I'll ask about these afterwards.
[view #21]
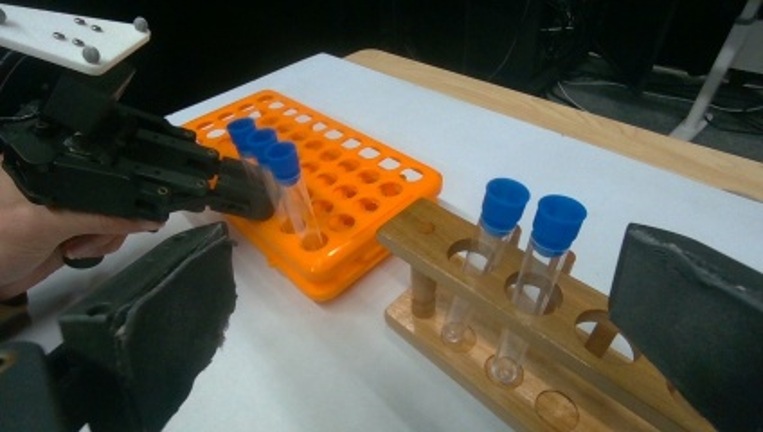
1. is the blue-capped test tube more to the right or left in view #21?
right
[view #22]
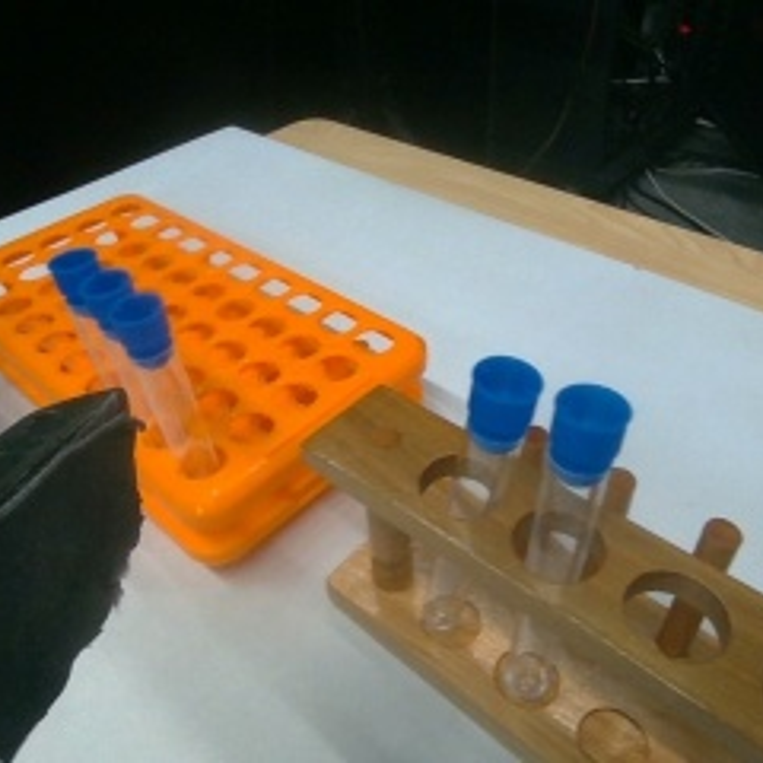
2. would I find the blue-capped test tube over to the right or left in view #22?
right
